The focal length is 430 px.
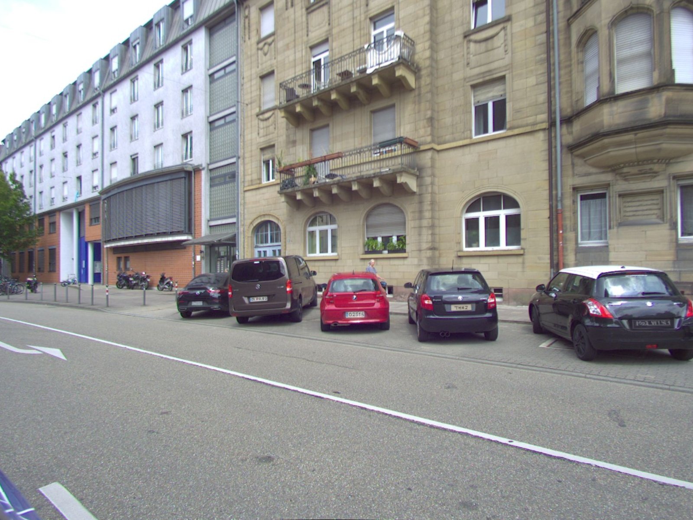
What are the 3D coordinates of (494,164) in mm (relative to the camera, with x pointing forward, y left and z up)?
(14164, -4804, 2996)

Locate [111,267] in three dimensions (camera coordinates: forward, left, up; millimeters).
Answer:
(33154, 18324, -588)

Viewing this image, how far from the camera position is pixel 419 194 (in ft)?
50.8

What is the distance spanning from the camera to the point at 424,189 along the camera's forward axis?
15348mm

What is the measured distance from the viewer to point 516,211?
45.9 feet

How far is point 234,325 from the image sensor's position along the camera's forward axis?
12.5m

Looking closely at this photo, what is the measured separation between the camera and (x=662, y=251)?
37.5ft

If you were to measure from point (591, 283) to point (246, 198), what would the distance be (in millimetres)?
17703

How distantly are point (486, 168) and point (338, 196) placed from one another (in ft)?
19.9

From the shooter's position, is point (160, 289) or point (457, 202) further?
point (160, 289)

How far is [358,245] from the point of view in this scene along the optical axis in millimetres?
17163

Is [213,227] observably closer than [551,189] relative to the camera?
No

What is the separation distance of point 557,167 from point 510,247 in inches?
106

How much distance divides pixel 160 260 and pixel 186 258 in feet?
10.4

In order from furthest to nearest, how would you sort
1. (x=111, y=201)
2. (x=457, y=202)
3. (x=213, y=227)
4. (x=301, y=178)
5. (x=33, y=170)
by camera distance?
(x=33, y=170), (x=111, y=201), (x=213, y=227), (x=301, y=178), (x=457, y=202)

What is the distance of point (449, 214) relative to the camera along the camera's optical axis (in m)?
15.2

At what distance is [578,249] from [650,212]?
191 centimetres

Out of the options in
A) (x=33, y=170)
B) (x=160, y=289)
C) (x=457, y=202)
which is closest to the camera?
(x=457, y=202)

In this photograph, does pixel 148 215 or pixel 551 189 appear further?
pixel 148 215

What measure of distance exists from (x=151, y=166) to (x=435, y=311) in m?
26.6

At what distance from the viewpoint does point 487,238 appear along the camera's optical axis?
14.8 m

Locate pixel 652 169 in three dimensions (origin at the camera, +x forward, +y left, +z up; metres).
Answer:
(11.42, -7.91, 2.27)

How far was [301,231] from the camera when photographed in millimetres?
19258
